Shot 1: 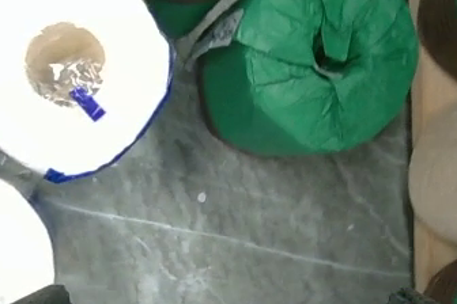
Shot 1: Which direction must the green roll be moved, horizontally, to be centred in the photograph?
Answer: left
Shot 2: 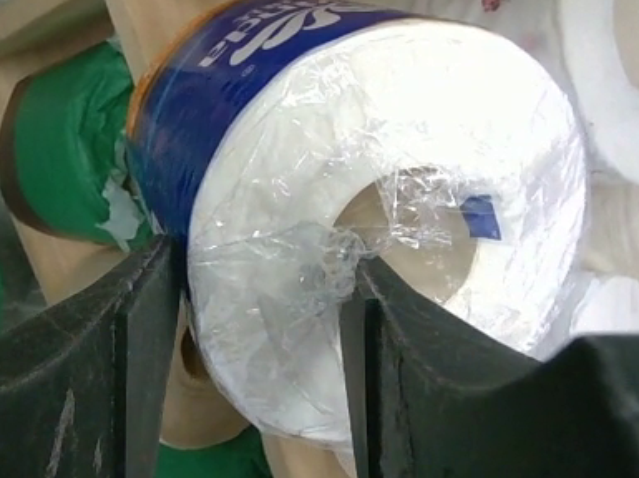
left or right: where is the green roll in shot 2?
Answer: left
